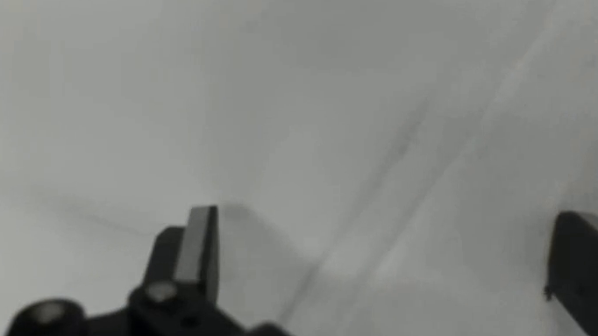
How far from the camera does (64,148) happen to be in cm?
17.5

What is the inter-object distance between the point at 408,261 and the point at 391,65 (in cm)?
5.2

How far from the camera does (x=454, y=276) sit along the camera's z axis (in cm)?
17.2

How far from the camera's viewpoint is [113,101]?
170 mm

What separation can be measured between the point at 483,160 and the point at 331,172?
0.038m

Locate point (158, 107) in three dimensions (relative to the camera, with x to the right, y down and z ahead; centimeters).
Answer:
(-3.8, -1.6, 16.9)

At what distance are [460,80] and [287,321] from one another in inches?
3.14

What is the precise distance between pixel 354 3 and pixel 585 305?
0.089m

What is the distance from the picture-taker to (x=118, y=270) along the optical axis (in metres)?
0.181

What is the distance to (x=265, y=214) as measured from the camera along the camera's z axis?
0.173 metres

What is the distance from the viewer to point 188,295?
11.6cm

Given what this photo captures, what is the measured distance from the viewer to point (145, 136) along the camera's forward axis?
17.2 centimetres

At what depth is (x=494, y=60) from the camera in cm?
15.8

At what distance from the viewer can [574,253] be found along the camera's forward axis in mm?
157

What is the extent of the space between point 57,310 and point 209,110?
7.5 cm

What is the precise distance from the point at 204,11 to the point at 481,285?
10.1 cm

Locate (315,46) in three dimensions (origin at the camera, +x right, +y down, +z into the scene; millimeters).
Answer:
(4, -31, 162)

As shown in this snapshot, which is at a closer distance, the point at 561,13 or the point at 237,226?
the point at 561,13

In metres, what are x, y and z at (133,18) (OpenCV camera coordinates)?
(-0.043, -0.039, 0.165)
